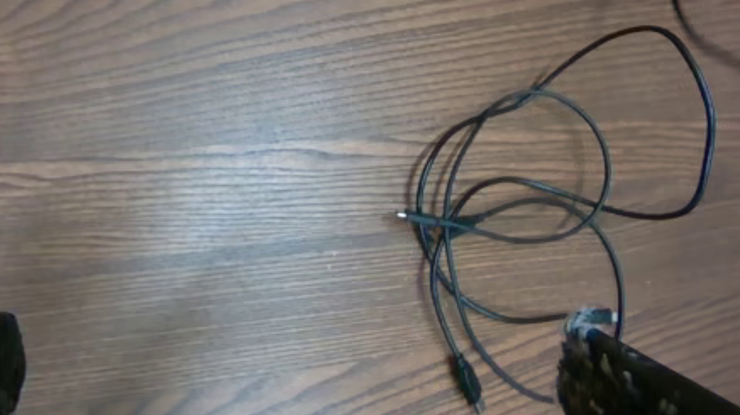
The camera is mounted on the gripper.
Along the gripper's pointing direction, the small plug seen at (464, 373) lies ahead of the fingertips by 23 centimetres.
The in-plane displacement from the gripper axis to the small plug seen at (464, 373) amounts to 12 centimetres right and 26 centimetres down.
